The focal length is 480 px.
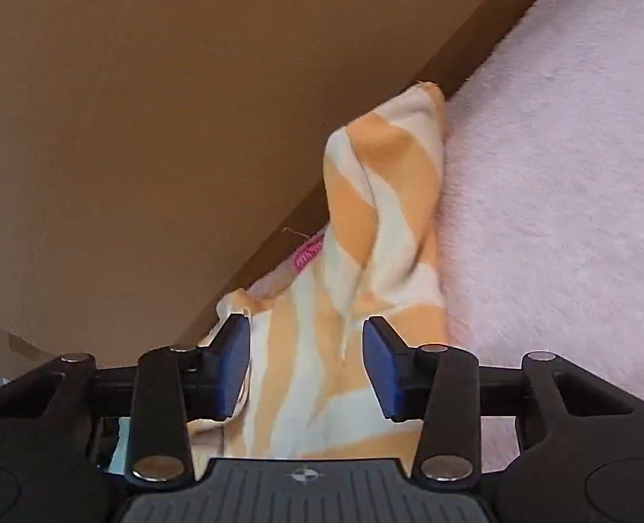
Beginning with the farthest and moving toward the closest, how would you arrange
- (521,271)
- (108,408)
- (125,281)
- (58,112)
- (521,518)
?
(125,281) → (58,112) → (521,271) → (108,408) → (521,518)

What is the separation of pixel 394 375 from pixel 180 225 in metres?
0.27

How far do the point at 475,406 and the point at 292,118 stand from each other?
0.723ft

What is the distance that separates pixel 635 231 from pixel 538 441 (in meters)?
0.05

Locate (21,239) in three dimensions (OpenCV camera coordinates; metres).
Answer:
(-0.249, -0.014, 0.355)

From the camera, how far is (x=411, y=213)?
0.16 metres

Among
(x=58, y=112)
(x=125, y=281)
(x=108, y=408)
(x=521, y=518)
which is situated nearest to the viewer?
(x=521, y=518)

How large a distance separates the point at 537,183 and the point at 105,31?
0.22m

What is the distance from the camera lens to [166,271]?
1.259 feet

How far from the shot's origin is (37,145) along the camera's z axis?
279 millimetres

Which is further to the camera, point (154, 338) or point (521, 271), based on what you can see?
point (154, 338)

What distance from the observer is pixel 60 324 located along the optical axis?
0.46 m

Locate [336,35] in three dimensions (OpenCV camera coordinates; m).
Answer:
(0.008, -0.111, 0.225)

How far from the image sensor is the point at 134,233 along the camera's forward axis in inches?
13.69

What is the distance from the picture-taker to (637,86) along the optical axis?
0.10 metres

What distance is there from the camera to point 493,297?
12.2 centimetres

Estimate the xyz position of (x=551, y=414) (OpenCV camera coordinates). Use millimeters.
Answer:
(36, 25, 70)

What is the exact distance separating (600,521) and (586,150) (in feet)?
0.30

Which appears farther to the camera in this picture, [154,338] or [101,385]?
[154,338]

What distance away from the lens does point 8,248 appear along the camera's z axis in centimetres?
36.5

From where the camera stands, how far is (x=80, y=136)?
0.27 m

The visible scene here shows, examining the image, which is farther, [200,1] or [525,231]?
[200,1]

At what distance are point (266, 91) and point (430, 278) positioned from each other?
15.7 centimetres
